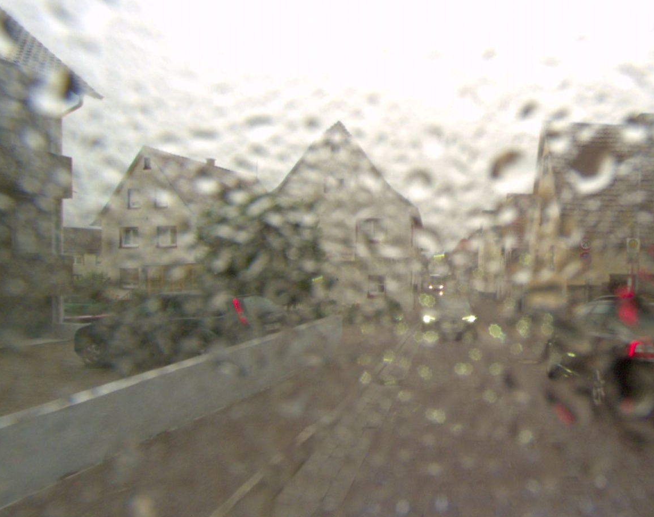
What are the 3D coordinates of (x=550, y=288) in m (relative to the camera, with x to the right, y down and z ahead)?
(11.56, 1.50, 24.83)

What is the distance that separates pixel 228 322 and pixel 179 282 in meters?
24.2

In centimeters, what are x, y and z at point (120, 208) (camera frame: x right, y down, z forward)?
(-1323, -319, 3925)

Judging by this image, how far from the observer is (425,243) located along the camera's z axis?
33.7 meters

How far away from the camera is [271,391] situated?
7.84 meters

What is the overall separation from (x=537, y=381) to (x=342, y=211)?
19.3 meters

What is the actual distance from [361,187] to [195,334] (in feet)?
59.6

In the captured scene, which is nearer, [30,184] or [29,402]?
[29,402]

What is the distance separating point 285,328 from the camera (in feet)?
33.8

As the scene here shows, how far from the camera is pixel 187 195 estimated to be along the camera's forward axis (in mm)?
36576

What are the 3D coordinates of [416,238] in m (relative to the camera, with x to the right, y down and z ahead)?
(5.56, -1.20, 30.79)

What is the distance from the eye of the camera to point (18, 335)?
1705 cm

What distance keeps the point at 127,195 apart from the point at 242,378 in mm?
34556

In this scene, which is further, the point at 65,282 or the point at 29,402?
the point at 65,282

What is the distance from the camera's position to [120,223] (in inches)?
1543

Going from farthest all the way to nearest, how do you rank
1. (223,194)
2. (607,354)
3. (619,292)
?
(223,194), (619,292), (607,354)

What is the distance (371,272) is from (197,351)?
56.7 feet

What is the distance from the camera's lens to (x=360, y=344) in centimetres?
1544

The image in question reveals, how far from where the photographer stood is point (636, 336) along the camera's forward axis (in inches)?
189

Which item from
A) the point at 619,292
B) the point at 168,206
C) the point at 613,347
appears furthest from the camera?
the point at 168,206

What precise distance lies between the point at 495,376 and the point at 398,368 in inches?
94.9

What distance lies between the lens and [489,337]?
1686 centimetres

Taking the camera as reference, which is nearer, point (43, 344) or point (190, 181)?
point (43, 344)
